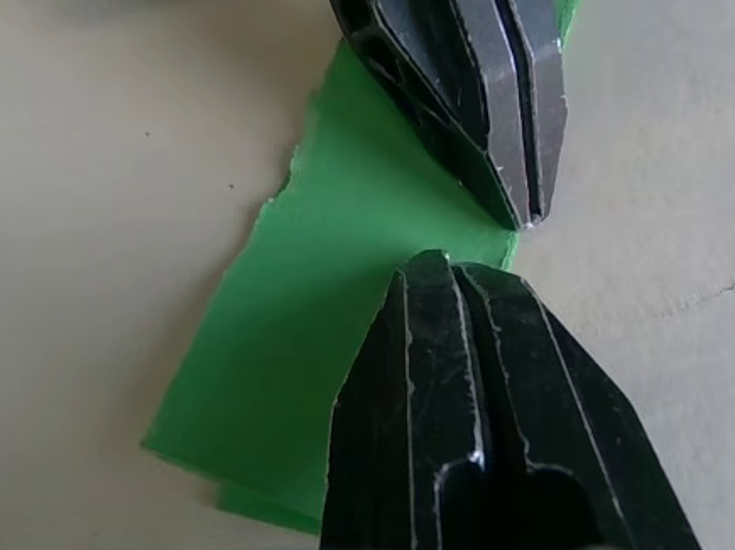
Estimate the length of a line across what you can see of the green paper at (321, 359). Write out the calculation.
Physical size: about 6.3 cm
Edges: (243, 514), (426, 152)
Size in the image = sqrt((426 - 243)^2 + (514 - 152)^2) = 406 px
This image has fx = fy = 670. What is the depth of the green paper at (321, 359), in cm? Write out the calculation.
Depth = focal length * physical size / size in the image = 670 * 6.3 / 406 = 10.4 cm
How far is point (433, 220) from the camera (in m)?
0.112
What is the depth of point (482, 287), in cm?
8.9
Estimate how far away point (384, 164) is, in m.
0.114
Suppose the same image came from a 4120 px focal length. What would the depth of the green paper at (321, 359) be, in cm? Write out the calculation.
Depth = focal length * physical size / size in the image = 4120 * 6.3 / 406 = 63.9 cm
